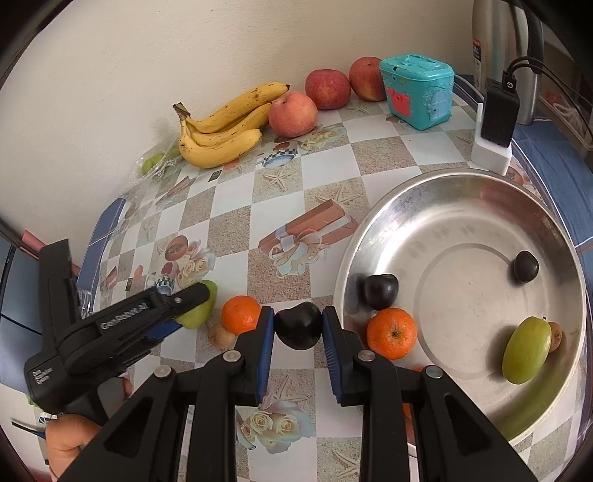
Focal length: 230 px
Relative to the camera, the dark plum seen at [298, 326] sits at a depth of 110 mm.
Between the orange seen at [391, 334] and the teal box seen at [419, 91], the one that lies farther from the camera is the teal box.
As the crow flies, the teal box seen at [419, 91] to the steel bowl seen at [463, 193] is 129 mm.
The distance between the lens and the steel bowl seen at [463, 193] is 161 mm.
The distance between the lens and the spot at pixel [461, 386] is 116 mm.
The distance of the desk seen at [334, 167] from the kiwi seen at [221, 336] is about 216 mm.
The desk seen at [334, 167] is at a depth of 249 mm.
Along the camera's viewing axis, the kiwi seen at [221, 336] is 190 mm out.
